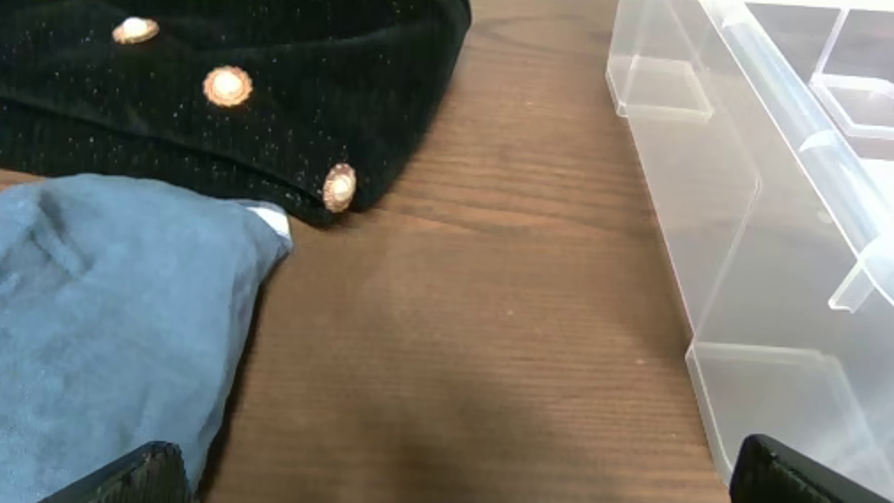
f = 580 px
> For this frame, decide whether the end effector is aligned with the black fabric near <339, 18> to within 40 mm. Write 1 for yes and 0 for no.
0
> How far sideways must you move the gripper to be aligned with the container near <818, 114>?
113 mm right
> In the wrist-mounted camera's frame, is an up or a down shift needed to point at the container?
up
